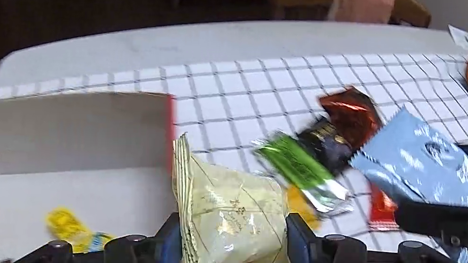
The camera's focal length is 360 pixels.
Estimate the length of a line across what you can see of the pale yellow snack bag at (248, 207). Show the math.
Actual size ~ 4.6 cm
Edge pixels: (178, 215), (286, 204)
Apparent size = sqrt((286 - 178)**2 + (215 - 204)**2) = 109 px
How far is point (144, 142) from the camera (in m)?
0.355
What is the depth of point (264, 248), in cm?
13.6
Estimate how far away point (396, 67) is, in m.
0.580
